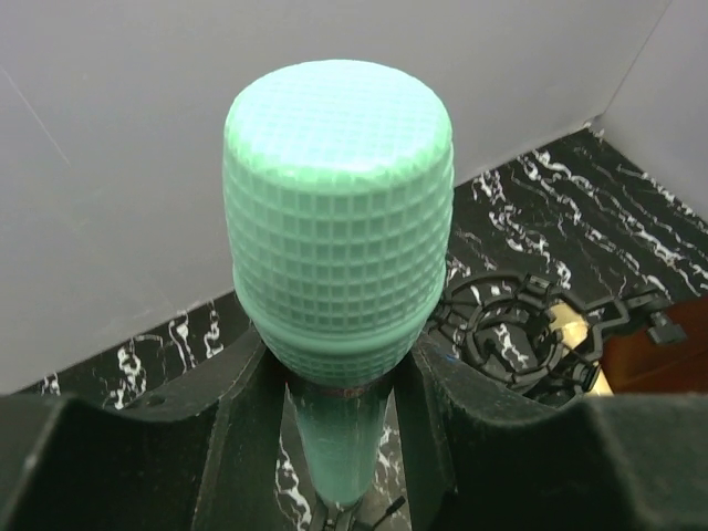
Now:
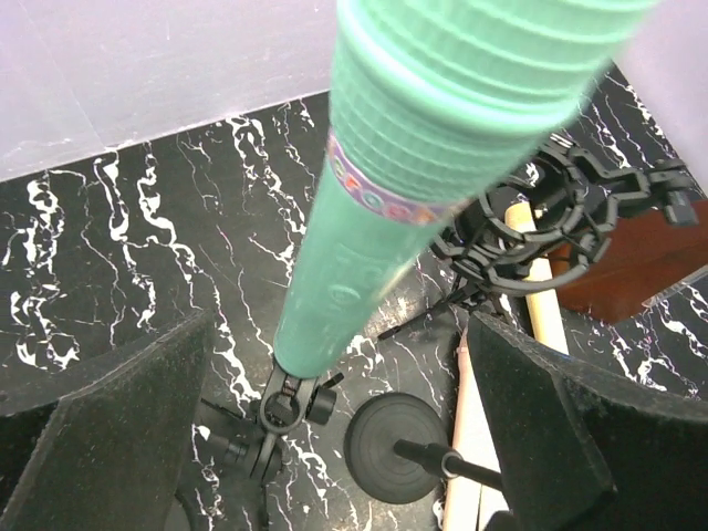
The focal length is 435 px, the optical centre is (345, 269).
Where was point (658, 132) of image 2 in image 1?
[687, 211]
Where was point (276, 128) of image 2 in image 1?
hidden
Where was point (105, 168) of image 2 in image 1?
[178, 329]
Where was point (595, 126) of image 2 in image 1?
[619, 217]
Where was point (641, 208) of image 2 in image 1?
[627, 331]
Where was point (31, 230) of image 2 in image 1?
[120, 392]
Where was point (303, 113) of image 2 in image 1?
hidden
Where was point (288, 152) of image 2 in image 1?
hidden
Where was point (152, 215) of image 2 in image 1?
hidden
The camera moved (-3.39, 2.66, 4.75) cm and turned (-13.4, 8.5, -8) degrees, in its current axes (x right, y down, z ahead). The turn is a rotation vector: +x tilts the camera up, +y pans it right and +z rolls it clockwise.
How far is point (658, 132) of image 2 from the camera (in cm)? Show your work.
Match in image 1: (687, 211)
Lens distortion: small
Corrected for the turn = (687, 211) rotated by (13.4, -8.5, 8) degrees = (616, 156)
Shift in x = 616 − 658 = -42 px
Pixels from centre = 616 − 345 = 271 px
Depth = (focal length × move right − pixels from centre × move ahead) / shift = (435 × (-3.39) − 271 × 4.75) / (-42) = (-1474.65 − 1287.25) / (-42) = -2761.9 / (-42) = 65.8 cm
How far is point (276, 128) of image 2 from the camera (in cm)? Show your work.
Match in image 1: hidden, so can't triangulate
Estimated depth ≈ 54.3 cm
